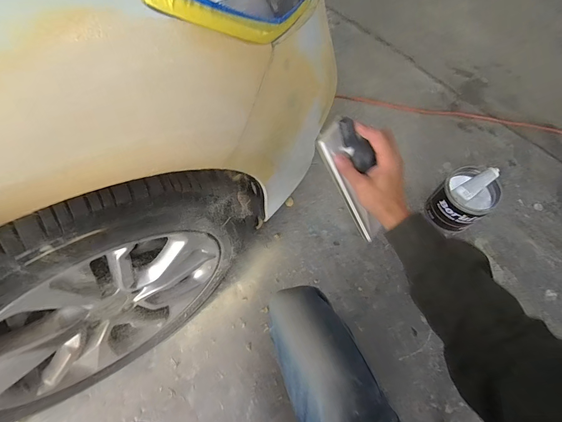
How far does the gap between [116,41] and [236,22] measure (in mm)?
135

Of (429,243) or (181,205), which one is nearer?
(429,243)

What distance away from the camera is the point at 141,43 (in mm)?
278

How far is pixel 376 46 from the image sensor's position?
122.4 cm

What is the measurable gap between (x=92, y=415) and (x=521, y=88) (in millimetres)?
1879

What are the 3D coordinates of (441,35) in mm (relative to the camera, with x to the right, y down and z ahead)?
(807, -885, 1512)

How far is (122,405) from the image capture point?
79.9 centimetres

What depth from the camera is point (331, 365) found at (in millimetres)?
546

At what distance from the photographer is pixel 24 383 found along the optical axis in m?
0.561

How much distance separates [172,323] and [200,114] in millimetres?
656

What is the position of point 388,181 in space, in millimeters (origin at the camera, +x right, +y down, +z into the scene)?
(148, -40, 411)

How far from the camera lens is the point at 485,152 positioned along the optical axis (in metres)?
1.103

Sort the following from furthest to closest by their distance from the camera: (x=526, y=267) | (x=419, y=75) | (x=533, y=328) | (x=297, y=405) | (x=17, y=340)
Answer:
1. (x=419, y=75)
2. (x=526, y=267)
3. (x=297, y=405)
4. (x=17, y=340)
5. (x=533, y=328)

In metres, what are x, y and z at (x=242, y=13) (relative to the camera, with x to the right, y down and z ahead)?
(-0.044, -0.227, 0.345)

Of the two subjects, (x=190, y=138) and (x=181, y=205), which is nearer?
(x=190, y=138)

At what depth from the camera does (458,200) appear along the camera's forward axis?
0.860 meters

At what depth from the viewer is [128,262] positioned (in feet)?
1.575

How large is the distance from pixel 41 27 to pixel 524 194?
1.295 metres

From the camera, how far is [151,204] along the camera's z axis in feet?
1.388

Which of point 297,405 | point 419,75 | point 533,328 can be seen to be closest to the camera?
point 533,328

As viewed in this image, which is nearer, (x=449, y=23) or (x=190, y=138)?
(x=190, y=138)

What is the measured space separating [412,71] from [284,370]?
116.1cm

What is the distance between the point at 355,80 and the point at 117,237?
4.143 feet
